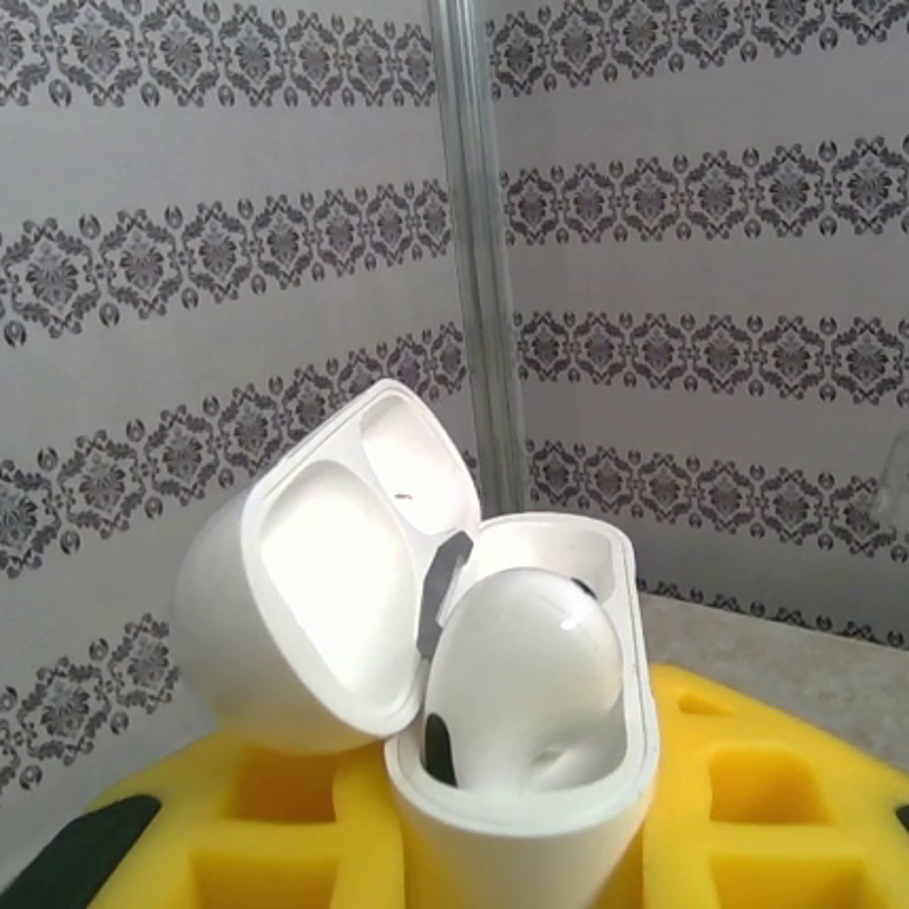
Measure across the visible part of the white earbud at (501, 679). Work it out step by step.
True size ≈ 1.5 cm
Edges: (431, 665), (616, 702)
Size in pixels = √((616 - 431)² + (702 - 665)²) = 189 px
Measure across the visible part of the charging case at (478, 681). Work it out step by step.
True size ≈ 3.9 cm
Edges: (260, 478), (638, 829)
Size in pixels = √((638 - 260)² + (829 - 478)²) = 516 px
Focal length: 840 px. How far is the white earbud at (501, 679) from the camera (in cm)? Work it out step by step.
Distance = focal length · true size / size in pixels = 840 · 1.5 / 189 = 6.7 cm
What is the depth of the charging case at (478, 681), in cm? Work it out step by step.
Distance = focal length · true size / size in pixels = 840 · 3.9 / 516 = 6.3 cm
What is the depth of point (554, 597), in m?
0.07
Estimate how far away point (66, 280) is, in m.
0.51
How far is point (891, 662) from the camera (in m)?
0.61
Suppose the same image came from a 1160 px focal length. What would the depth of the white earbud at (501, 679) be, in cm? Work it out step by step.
Distance = focal length · true size / size in pixels = 1160 · 1.5 / 189 = 9.2 cm
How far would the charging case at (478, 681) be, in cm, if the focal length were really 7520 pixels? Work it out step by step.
Distance = focal length · true size / size in pixels = 7520 · 3.9 / 516 = 56.8 cm
